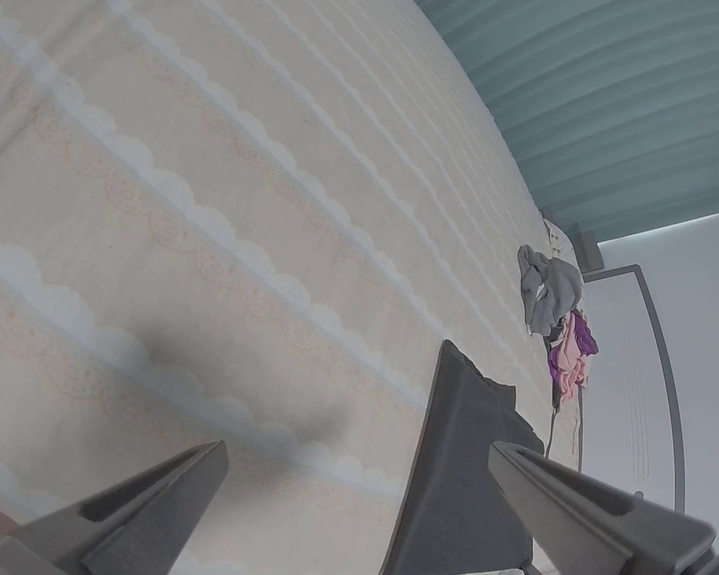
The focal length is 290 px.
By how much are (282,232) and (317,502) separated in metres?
0.163

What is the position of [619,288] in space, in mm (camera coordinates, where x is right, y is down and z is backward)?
(1392, -26, -1211)

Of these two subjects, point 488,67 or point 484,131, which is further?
point 488,67

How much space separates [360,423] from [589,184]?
189.8cm

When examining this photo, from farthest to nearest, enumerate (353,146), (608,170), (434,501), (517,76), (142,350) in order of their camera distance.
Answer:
1. (608,170)
2. (517,76)
3. (353,146)
4. (434,501)
5. (142,350)

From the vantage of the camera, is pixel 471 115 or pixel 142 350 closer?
pixel 142 350

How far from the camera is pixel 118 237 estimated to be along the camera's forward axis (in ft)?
0.345

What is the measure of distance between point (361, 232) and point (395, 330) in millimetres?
83

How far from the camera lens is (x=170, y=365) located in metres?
0.109

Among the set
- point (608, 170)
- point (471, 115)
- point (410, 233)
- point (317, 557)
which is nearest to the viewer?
point (317, 557)

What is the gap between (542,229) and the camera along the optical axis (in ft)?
3.850

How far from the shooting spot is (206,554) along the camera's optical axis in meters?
0.090

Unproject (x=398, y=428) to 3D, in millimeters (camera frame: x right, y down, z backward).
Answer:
(29, 106, -201)

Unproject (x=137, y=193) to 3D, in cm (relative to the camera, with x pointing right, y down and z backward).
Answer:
(-10.7, -4.7, -11.5)

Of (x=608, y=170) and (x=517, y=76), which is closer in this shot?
(x=517, y=76)

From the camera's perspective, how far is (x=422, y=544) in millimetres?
169

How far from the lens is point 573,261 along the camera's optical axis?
113.7 cm

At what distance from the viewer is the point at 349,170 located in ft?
0.771

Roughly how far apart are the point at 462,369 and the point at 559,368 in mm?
648

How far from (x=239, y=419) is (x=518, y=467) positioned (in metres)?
0.121

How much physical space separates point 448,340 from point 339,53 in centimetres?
33.9

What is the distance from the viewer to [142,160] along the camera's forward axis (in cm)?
11.9

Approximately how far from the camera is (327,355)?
0.567ft
